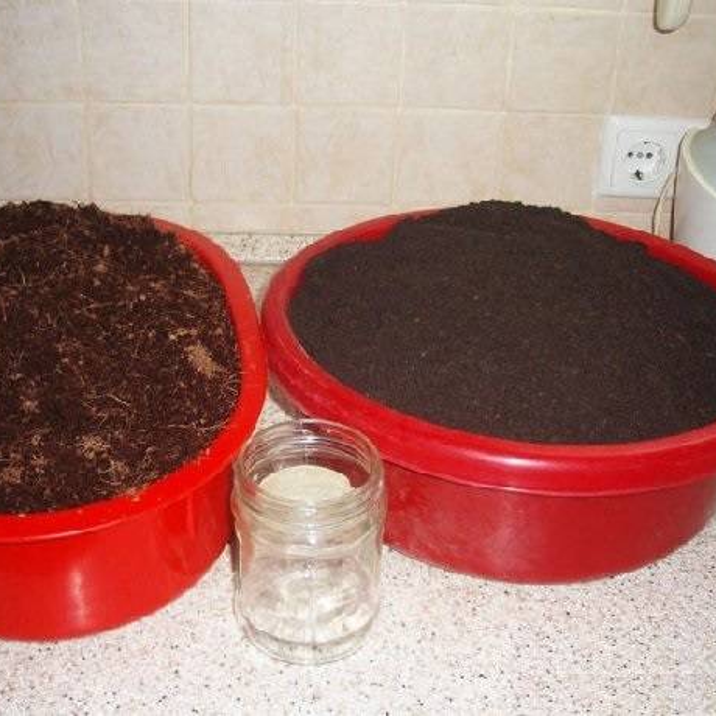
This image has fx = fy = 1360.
1. Length of the glass jar at column 307, row 542 (longest side) (mm)? No need to be exact. Digits only.
141
2. Could you tell me whether the beige wall tile at column 562, row 61 would fit into a gap 47 mm wide? Write 1 for yes and 0 for no.
0
3. What's the actual width across the jar glass rim at column 319, row 441 (mm)? No need to be exact. Digits only.
85
